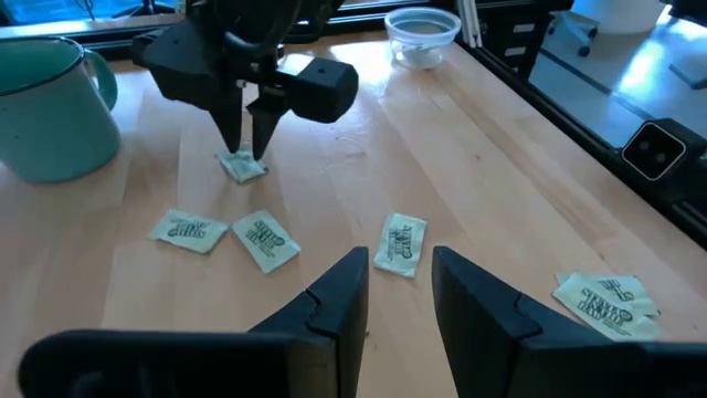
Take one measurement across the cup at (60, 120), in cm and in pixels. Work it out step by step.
Actual size: about 13.1 cm
Endpoints: (60, 38), (60, 180)
Size in pixels = 180 - 38 = 142 px
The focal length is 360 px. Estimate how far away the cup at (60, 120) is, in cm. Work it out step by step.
Distance = focal length * actual size / size in pixels = 360 * 13.1 / 142 = 33.2 cm
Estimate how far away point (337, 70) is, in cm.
28.3
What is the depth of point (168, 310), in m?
0.252
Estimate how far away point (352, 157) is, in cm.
37.3
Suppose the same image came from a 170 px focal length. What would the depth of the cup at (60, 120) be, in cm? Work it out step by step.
Distance = focal length * actual size / size in pixels = 170 * 13.1 / 142 = 15.7 cm
